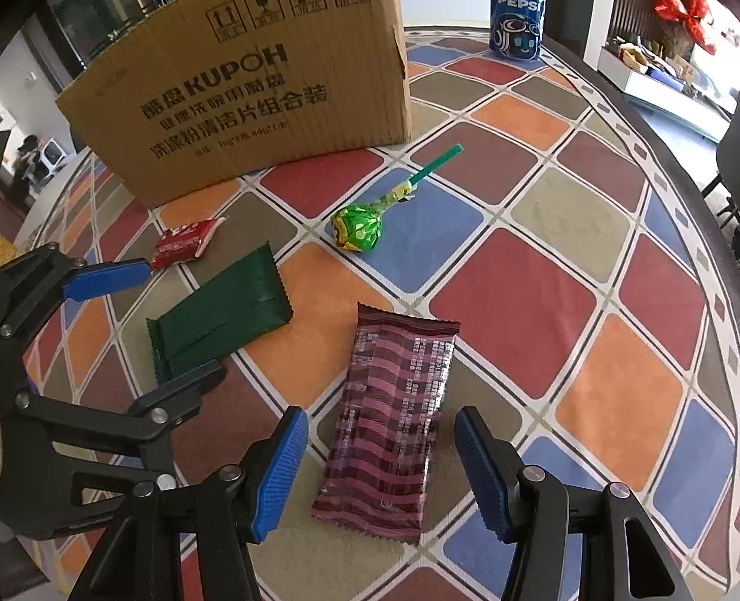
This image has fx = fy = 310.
Question: distance from camera to the spot at pixel 406,102? (Unit: inches)
Answer: 6.5 in

Question: Give a pixel on a maroon striped packet, and its distance along the optical axis in inches.
Answer: 394,419, 4.5 in

Question: Can the camera see the box right now? Return a boolean.
Answer: true

Question: The green packet — depth? (Unit: inches)
Answer: 5.9 in

Question: How far away from the viewer does the spot at pixel 423,569 sit? (Unit: inches)
Answer: 3.6 in

Question: What's the depth of the red packet at pixel 185,239 in this frame? (Unit: inches)
Answer: 6.7 in

